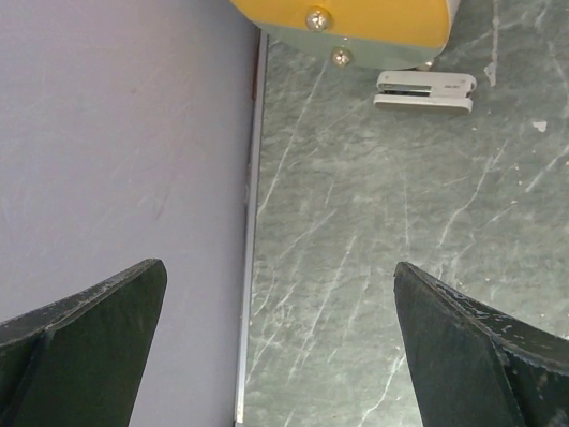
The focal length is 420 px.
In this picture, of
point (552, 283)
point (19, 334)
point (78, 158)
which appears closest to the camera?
point (19, 334)

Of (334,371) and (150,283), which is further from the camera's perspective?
(334,371)

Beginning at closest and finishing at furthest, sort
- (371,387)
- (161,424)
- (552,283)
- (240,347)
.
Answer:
(552,283) < (161,424) < (371,387) < (240,347)

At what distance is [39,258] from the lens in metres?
0.312

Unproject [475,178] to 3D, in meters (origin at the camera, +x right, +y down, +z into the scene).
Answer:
(0.205, -0.037, 0.444)

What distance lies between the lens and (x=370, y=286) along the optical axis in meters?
0.476

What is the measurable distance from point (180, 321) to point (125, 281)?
356mm

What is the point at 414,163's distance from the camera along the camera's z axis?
1.551 ft

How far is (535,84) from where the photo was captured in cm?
43.1

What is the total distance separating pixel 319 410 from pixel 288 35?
1.410 ft

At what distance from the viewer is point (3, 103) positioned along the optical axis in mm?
290

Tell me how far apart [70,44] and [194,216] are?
0.693ft

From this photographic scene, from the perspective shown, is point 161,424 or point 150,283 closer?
point 150,283

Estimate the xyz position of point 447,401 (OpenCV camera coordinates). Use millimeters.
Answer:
(42, 48, 105)

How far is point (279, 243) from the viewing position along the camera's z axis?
1.739 feet

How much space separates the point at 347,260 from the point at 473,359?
40.3 cm

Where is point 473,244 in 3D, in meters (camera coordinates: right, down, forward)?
(0.199, 0.032, 0.437)

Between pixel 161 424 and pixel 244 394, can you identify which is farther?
pixel 244 394

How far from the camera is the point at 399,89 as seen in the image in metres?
0.464

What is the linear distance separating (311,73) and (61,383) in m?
0.507

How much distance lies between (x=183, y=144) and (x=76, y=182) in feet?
0.473

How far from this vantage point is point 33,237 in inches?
12.15

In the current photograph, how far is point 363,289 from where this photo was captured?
47.9 centimetres
